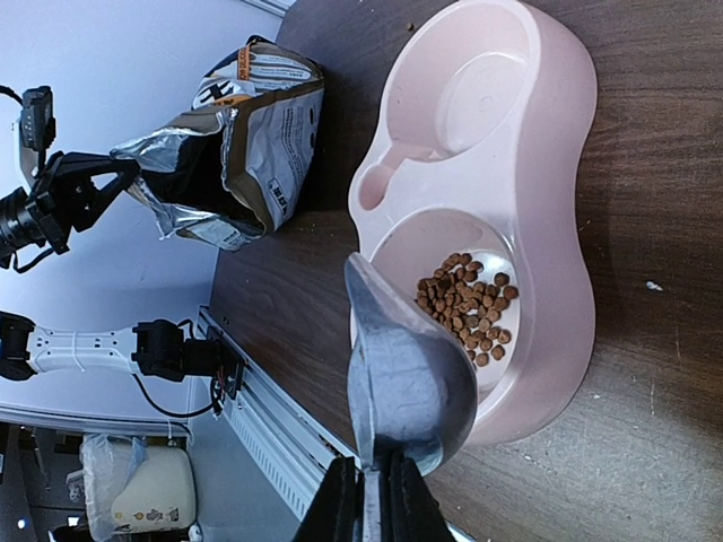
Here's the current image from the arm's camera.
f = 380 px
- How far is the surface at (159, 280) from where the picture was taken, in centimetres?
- Roughly 72.4 centimetres from the viewpoint.
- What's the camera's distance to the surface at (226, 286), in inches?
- The camera is 26.0 inches from the surface at (226, 286).
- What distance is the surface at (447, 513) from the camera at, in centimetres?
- 22.6 centimetres, roughly.
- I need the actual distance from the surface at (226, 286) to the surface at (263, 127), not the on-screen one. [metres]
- About 0.404 metres apart.
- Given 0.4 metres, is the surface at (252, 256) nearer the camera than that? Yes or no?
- no
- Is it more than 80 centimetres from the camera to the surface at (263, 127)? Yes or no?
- no
